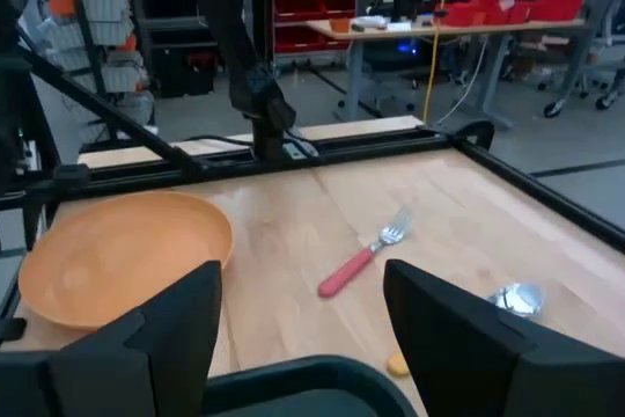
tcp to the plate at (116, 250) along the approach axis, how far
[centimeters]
33.9 cm in the pointing direction.
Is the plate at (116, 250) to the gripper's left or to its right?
My answer: left.
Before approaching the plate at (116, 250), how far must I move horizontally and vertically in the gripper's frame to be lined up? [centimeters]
You'd move 20.3 cm to the left and 16.3 cm down.
